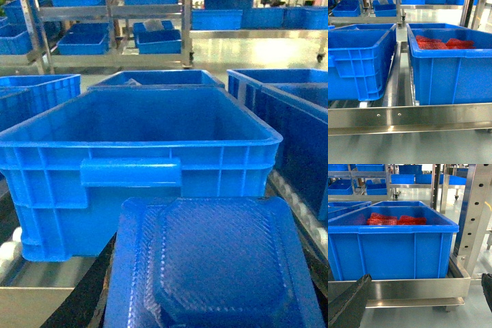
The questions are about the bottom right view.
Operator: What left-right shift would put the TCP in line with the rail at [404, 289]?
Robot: Approximately 3.8 cm left.
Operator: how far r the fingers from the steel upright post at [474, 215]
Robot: roughly 38.5 cm
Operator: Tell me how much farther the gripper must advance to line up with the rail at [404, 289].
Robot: 20.1 cm.
